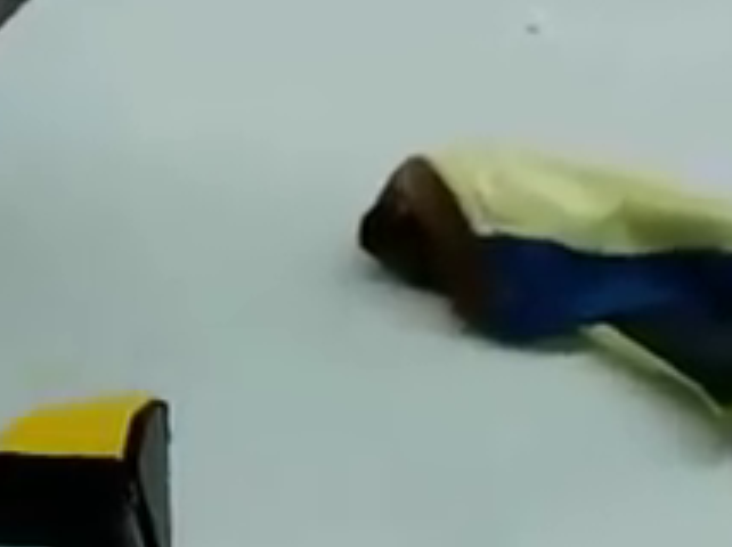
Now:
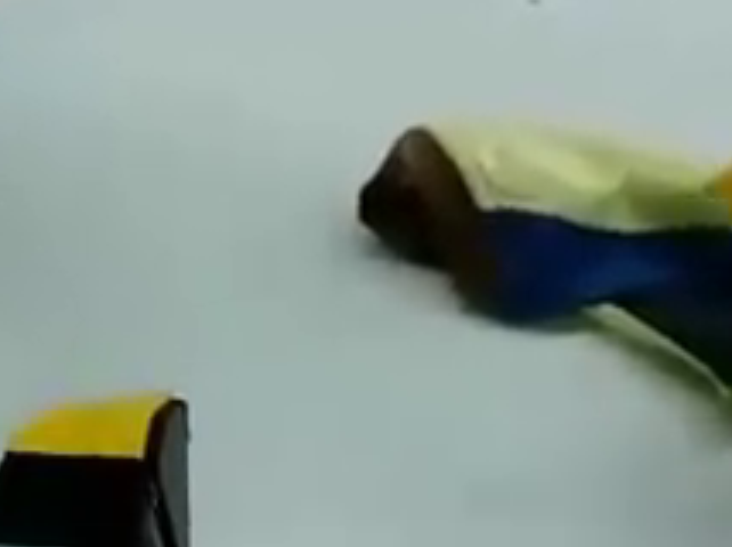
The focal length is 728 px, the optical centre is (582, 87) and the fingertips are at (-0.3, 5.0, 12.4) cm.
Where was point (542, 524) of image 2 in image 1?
[535, 537]
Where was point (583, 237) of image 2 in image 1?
[578, 261]
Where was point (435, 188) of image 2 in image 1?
[433, 215]
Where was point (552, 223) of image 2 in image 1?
[547, 248]
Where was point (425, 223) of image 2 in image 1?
[425, 249]
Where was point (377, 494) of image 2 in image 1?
[374, 507]
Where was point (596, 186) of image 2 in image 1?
[591, 211]
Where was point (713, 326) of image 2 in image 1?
[703, 345]
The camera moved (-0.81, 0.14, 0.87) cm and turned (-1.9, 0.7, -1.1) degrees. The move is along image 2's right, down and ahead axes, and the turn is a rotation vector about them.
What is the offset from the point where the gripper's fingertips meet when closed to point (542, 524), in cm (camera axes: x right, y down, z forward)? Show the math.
Same point in image 1: (535, 537)
Lens distortion: too large to triangulate
Depth by eye ≈ 20.5 cm
Right of the camera ≈ -1.3 cm
Down from the camera ≈ 14.2 cm
Offset = (right, down, depth) − fingertips = (-1.3, 14.2, 20.5) − (-0.3, 5.0, 12.4) = (-1.0, 9.2, 8.1) cm
Is that point where the fingertips would close? no
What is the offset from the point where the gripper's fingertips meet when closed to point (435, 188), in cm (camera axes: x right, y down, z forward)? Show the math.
Same point in image 1: (433, 215)
Lens distortion: too large to triangulate
Depth by eye ≈ 29.3 cm
Right of the camera = (x − centre x) × depth ÷ focal length = (435 − 582) × 29.3 ÷ 728 = -5.9 cm
Down from the camera = (y − centre y) × depth ÷ focal length = (188 − 87) × 29.3 ÷ 728 = 4.1 cm
Offset = (right, down, depth) − fingertips = (-5.9, 4.1, 29.3) − (-0.3, 5.0, 12.4) = (-5.6, -0.9, 16.9) cm
Is that point where the fingertips would close? no
